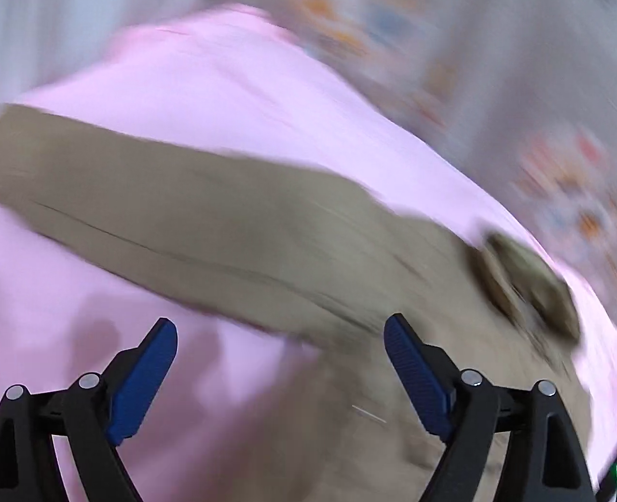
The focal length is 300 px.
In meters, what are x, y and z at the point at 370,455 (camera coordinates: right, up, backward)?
(0.040, -0.123, -0.145)

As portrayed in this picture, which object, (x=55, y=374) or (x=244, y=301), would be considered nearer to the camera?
(x=55, y=374)

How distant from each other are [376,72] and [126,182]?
48.5cm

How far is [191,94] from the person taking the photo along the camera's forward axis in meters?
0.292

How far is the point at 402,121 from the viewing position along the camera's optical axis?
0.530 m

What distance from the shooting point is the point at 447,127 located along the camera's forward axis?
1.607 feet

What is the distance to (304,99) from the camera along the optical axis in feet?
1.212

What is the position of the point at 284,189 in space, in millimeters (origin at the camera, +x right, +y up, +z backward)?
(-21, 55, -263)

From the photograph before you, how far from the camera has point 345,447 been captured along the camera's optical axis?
5.66 inches

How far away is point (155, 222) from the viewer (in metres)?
0.198

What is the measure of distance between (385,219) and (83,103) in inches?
13.95

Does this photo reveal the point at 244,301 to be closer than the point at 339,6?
Yes

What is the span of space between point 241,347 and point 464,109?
53.2cm

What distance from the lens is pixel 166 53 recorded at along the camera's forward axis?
0.967 feet

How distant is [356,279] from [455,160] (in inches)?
17.50

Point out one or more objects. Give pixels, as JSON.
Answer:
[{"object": "pink sheet", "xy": [13, 333]}]

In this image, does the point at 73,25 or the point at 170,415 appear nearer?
the point at 170,415

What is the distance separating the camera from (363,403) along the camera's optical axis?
165 mm
